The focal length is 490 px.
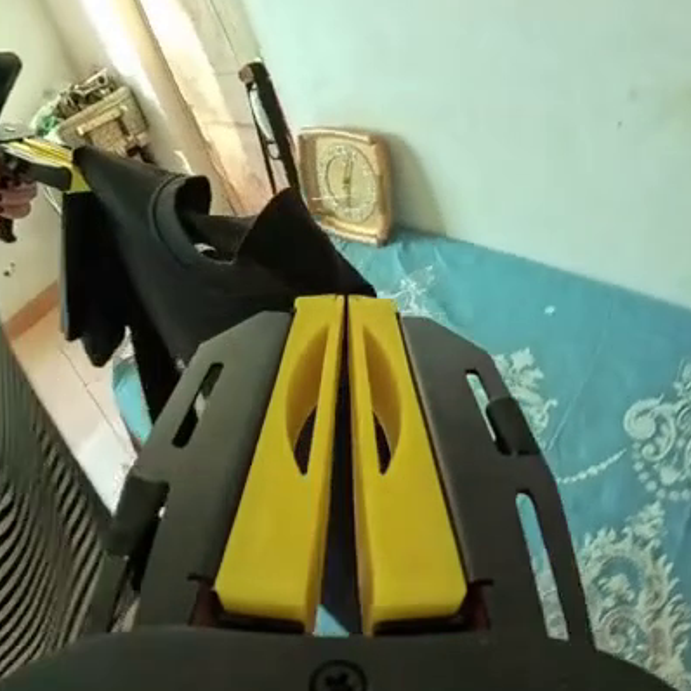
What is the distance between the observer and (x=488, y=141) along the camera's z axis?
1046 millimetres

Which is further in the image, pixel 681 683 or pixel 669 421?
pixel 669 421

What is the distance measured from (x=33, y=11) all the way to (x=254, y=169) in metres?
2.023

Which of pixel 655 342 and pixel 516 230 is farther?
pixel 516 230

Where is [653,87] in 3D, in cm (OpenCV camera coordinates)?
(56.2, -45.6, 70.1)

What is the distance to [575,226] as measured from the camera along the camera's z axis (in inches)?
40.74

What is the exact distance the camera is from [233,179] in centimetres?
226.3

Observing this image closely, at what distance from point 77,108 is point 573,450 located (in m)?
2.655

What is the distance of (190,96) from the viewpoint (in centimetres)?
202.5

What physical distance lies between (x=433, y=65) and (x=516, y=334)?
2.117ft

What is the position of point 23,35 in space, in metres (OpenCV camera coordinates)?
(-2.012, -1.904, 2.242)

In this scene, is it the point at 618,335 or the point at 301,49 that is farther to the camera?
the point at 301,49

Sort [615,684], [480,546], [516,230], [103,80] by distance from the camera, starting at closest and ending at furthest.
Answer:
[615,684] < [480,546] < [516,230] < [103,80]

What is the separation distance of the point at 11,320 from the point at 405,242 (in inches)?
113.42

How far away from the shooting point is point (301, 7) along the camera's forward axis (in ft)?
3.665

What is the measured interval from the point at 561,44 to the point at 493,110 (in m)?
0.233

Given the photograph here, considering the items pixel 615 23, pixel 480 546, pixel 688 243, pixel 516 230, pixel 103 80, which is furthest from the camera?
pixel 103 80

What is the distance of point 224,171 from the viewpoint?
227.6cm

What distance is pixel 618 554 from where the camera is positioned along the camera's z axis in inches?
26.33

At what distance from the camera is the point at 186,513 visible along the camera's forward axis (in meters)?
0.069

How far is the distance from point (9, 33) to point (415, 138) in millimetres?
2820

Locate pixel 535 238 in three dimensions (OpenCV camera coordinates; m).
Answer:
(0.477, -0.263, 1.144)

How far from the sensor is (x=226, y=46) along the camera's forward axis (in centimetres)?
155.6
